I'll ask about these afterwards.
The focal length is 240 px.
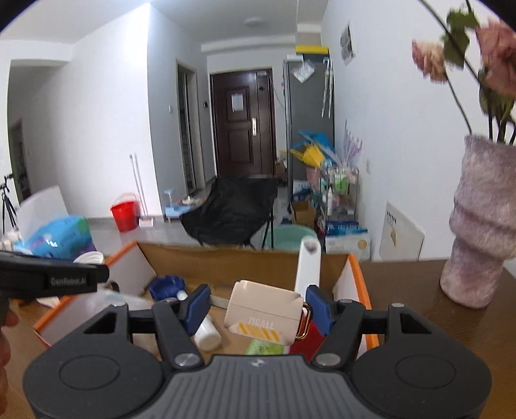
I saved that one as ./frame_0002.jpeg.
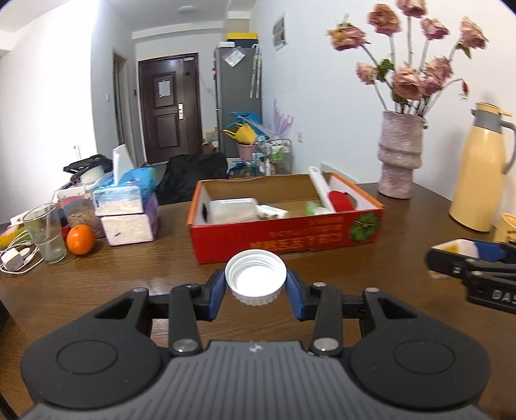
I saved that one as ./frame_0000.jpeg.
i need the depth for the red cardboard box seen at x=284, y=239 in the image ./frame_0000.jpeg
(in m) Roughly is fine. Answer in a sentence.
The distance between the camera and the red cardboard box seen at x=284, y=239 in the image ./frame_0000.jpeg comes out to 0.4m.
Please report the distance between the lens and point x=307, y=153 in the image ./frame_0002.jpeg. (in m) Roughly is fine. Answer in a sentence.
The distance between the lens and point x=307, y=153 in the image ./frame_0002.jpeg is 2.3m.
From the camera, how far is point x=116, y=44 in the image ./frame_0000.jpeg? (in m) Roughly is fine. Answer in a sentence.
The distance from the camera to point x=116, y=44 in the image ./frame_0000.jpeg is 2.4m.
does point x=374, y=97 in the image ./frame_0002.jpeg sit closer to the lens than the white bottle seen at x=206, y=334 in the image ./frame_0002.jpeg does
No.
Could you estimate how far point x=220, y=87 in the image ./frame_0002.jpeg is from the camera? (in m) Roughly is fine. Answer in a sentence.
From where the picture was taken, point x=220, y=87 in the image ./frame_0002.jpeg is about 3.8m away.
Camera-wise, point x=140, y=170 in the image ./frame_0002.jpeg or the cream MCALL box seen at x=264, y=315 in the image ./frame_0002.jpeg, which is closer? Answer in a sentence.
From the camera's viewpoint, the closer of point x=140, y=170 in the image ./frame_0002.jpeg and the cream MCALL box seen at x=264, y=315 in the image ./frame_0002.jpeg is the cream MCALL box seen at x=264, y=315 in the image ./frame_0002.jpeg.
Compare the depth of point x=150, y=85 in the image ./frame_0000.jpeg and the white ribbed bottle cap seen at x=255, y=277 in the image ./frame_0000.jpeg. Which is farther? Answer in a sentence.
From the camera's viewpoint, the farther of point x=150, y=85 in the image ./frame_0000.jpeg and the white ribbed bottle cap seen at x=255, y=277 in the image ./frame_0000.jpeg is point x=150, y=85 in the image ./frame_0000.jpeg.
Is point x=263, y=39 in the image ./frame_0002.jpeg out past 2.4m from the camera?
Yes.
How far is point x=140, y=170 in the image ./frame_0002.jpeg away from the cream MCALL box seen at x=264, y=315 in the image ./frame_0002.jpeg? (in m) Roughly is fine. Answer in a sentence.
Between point x=140, y=170 in the image ./frame_0002.jpeg and the cream MCALL box seen at x=264, y=315 in the image ./frame_0002.jpeg, the distance is 2.7m.
